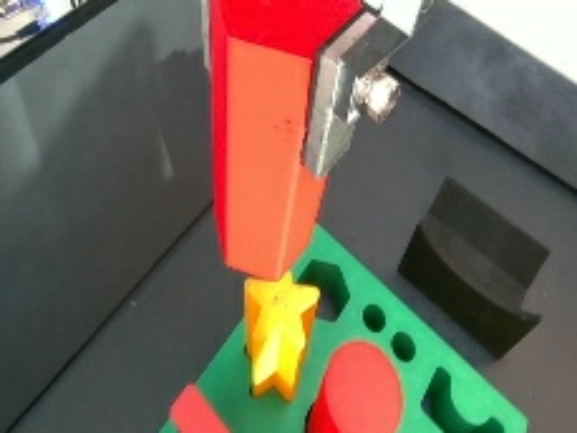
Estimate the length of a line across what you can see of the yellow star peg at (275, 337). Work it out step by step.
Physical span ~ 4.1 cm
Edge pixels: (248, 337), (308, 337)
Apparent span = 308 - 248 = 60 px
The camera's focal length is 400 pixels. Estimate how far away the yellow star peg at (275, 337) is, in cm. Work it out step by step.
Distance from the camera = focal length * physical span / apparent span = 400 * 4.1 / 60 = 27.3 cm
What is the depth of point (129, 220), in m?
0.440
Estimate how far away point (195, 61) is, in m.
0.483
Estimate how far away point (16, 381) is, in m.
0.379
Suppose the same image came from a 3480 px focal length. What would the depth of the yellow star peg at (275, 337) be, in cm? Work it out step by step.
Distance from the camera = focal length * physical span / apparent span = 3480 * 4.1 / 60 = 237.8 cm
